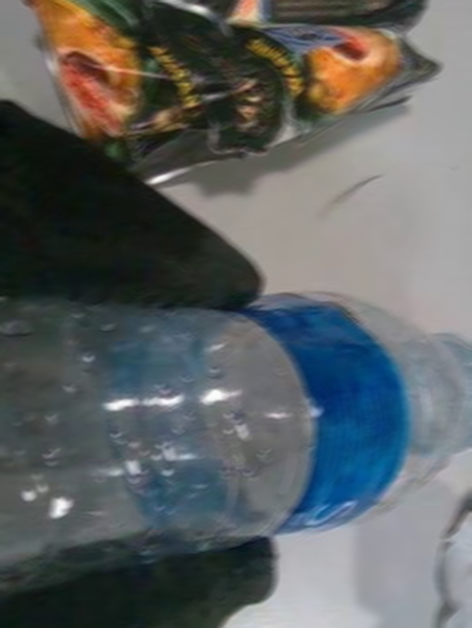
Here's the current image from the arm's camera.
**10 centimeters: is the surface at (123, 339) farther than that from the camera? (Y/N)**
N

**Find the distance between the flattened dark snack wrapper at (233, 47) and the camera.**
15.8 centimeters

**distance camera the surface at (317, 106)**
17.2 centimeters

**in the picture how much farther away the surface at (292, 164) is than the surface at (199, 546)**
12.3 centimeters

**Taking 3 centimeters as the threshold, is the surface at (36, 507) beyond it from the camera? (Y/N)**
Y

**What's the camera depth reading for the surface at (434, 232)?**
23.0 centimeters

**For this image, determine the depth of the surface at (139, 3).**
15.0 centimeters

